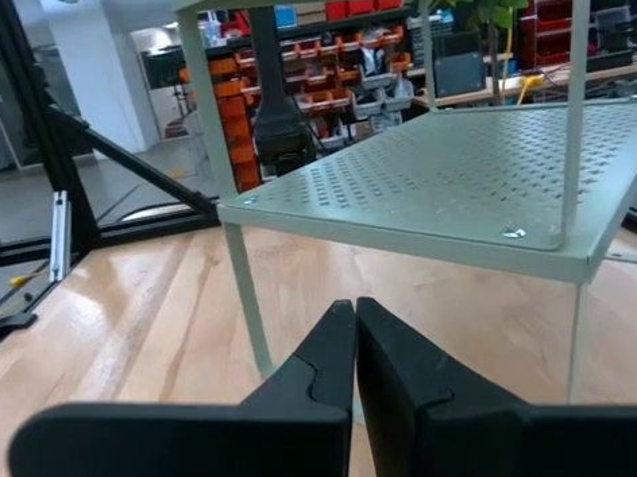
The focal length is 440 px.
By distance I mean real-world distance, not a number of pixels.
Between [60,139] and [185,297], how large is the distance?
1.232 feet

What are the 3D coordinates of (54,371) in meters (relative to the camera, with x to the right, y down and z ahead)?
(-0.267, 0.135, 0.430)

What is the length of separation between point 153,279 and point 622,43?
3907mm

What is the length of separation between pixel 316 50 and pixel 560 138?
241.9cm

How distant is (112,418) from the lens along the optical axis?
0.109 feet

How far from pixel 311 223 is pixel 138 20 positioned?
451.5cm

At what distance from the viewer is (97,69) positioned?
4.01 meters

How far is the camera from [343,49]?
251.4 cm

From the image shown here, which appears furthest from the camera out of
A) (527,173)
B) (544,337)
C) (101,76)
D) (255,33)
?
(101,76)

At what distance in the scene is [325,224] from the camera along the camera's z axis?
0.25m

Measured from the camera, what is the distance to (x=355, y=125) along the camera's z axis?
2.62 meters

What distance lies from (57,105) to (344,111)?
6.924 feet

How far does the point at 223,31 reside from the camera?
2696mm

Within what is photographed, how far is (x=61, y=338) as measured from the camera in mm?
490

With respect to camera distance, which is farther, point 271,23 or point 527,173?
point 271,23

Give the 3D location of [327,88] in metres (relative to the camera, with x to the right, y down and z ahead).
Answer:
(0.051, -0.907, 2.637)

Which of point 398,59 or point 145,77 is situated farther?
point 145,77

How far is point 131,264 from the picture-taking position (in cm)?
67.4

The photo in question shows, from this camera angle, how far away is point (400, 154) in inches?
14.11

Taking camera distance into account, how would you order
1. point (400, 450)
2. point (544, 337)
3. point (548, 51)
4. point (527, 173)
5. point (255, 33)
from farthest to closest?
point (548, 51) > point (255, 33) > point (544, 337) > point (527, 173) > point (400, 450)

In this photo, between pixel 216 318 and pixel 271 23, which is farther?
pixel 271 23

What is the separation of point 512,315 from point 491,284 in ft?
0.19

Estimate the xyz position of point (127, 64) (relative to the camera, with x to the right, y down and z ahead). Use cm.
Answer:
(-180.1, -164.5, 404.7)
